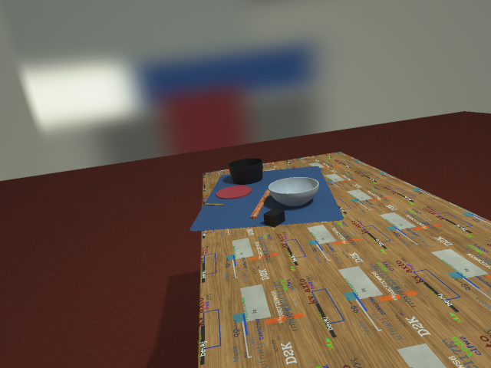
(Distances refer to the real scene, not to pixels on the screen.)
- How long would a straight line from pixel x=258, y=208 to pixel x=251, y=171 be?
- 213mm
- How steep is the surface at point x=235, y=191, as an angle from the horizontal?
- 0 deg
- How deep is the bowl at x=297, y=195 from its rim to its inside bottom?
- 41mm
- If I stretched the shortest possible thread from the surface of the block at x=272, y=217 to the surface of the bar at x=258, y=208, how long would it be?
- 36mm
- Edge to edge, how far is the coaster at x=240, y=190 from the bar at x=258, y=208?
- 46mm
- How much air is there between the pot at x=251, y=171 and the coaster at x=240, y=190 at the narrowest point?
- 17mm
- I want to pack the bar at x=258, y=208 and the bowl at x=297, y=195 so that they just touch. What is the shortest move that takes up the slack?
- 28mm
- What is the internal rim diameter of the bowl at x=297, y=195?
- 118mm
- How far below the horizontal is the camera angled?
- 18 deg
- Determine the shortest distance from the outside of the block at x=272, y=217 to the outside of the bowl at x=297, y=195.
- 41mm
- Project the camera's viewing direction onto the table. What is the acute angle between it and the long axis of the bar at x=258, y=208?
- 18 deg
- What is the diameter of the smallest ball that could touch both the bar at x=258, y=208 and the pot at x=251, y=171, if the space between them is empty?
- 95mm
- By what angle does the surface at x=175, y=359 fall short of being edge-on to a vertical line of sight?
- 90 deg
